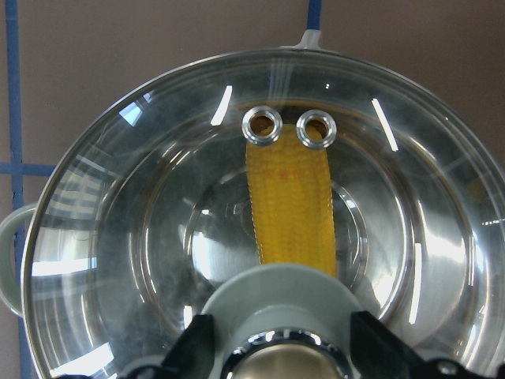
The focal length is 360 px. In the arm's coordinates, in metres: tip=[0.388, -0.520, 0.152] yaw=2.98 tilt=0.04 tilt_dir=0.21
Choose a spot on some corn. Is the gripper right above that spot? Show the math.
Corn: at (288, 174)
Spot straight below the gripper: (281, 324)
Error right in the picture ~ 0.006 m
Error up in the picture ~ 0.062 m
Picture right, in the arm's axes = (cos(yaw), sin(yaw)) = (cos(2.98), sin(2.98)) = (-0.987, 0.161)
Picture up, in the arm's axes = (-sin(yaw), cos(yaw)) = (-0.161, -0.987)
Move = error right * picture right + error up * picture up = 0.006 * (-0.987, 0.161) + 0.062 * (-0.161, -0.987) = (-0.016, -0.060) m
Target = tip + move = (0.388, -0.520) + (-0.016, -0.060) = (0.372, -0.580) m
Length of the move = sqrt((-0.016)**2 + (-0.060)**2) = 0.062 m
Lined up (within 0.02 m)? 0.062 >= 0.02, so no
